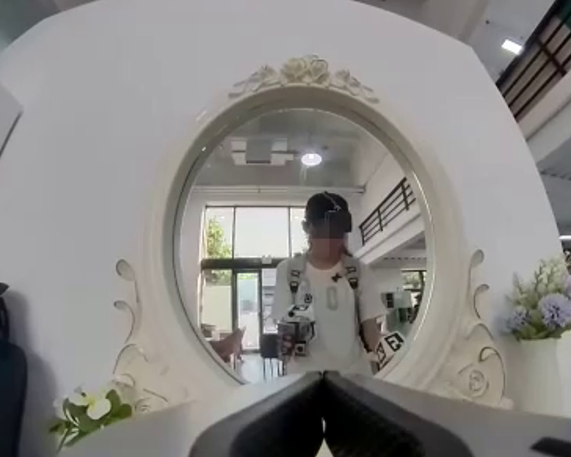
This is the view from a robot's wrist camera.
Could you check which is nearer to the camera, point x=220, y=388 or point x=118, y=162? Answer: Point x=220, y=388.
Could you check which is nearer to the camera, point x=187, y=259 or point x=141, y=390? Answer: Point x=141, y=390.
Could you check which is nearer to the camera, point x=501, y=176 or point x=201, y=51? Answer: Point x=501, y=176.
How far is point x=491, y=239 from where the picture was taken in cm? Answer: 38.3 cm.
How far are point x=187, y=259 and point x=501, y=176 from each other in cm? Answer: 71.1 cm.
